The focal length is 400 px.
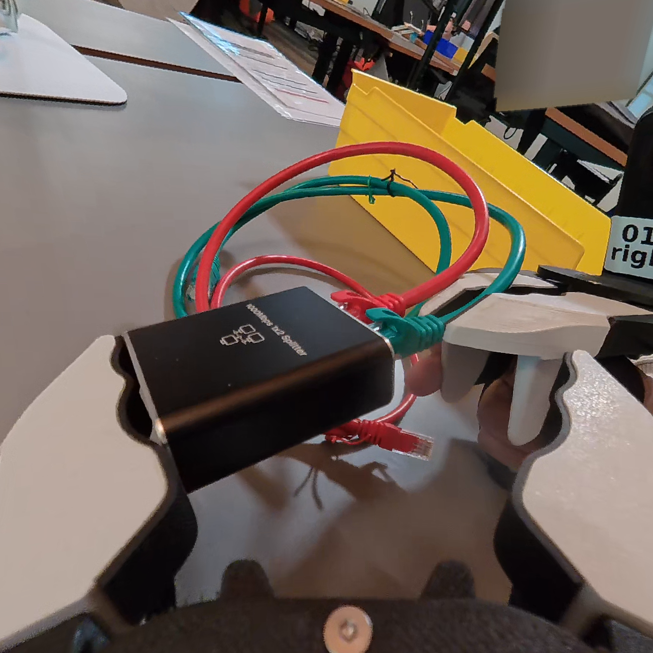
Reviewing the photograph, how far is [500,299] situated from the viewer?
0.134 meters

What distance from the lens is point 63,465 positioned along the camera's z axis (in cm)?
7.9

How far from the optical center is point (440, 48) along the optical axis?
3.822m

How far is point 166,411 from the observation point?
3.32 inches

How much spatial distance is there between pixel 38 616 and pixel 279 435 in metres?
0.050

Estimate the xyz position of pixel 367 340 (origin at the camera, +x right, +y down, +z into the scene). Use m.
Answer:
(0.011, 0.004, 0.102)

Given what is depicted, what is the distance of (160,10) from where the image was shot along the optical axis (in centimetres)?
234.4

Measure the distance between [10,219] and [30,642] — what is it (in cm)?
24.5

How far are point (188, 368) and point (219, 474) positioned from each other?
0.99 inches

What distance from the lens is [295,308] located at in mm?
115

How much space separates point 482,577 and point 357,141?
0.397m

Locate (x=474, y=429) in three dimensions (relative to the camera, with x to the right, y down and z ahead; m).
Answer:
(0.100, 0.070, 0.257)

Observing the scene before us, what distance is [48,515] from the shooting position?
0.227 ft

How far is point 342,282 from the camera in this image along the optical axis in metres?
0.322

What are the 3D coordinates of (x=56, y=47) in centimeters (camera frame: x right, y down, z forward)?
(-24.3, -25.0, 41.1)

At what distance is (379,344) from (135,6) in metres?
2.995

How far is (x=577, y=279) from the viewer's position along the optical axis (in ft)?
0.609
